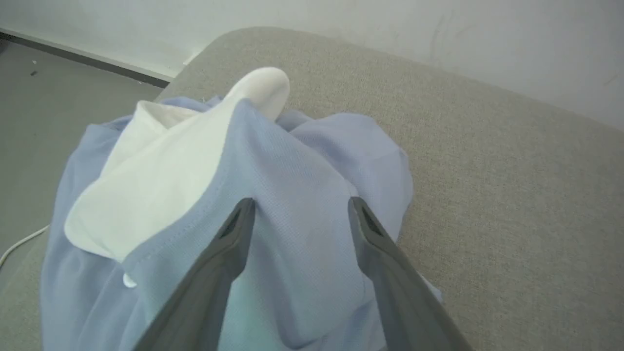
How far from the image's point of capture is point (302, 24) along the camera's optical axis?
18.47 inches

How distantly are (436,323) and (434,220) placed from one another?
0.457 feet

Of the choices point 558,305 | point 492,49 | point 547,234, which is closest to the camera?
point 558,305

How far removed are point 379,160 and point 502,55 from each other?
0.38 meters

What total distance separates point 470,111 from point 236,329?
269mm

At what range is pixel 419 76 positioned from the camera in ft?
0.88

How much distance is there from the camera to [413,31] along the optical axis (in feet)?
1.30

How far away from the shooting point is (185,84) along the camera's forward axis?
10.36 inches

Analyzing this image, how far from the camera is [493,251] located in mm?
167

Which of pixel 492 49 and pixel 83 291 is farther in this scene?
pixel 492 49

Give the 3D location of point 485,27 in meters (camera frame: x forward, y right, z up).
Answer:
(0.347, 0.262, 0.211)

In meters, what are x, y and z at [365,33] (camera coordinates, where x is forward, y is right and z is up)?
(0.434, 0.102, 0.246)

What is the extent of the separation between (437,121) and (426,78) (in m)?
0.07

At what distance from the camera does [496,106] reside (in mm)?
248

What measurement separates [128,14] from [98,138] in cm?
73.2

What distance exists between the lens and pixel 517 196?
190mm

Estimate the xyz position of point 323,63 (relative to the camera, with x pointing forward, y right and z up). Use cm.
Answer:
(27.3, 1.6, 12.0)

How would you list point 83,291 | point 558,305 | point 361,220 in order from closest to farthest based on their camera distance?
point 361,220, point 83,291, point 558,305

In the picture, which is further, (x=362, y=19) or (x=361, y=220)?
(x=362, y=19)

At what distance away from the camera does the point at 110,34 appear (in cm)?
67.9

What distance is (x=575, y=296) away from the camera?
5.99 inches

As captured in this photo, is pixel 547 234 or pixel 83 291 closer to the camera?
pixel 83 291

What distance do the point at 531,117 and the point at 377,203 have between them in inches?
9.15
